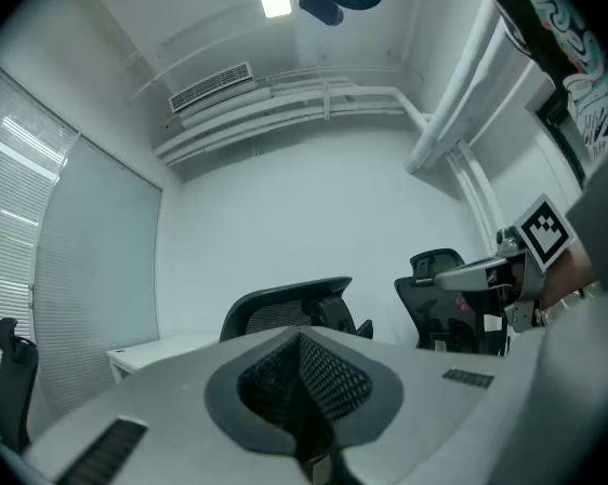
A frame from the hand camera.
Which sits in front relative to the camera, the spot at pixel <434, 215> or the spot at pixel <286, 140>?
spot at pixel <434, 215>
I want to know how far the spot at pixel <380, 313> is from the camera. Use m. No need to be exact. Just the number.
1.3
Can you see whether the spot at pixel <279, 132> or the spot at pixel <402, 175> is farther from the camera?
spot at pixel <279, 132>
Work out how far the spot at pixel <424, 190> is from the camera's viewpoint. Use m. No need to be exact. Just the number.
1.5
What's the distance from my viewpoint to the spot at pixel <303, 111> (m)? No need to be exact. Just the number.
1.4
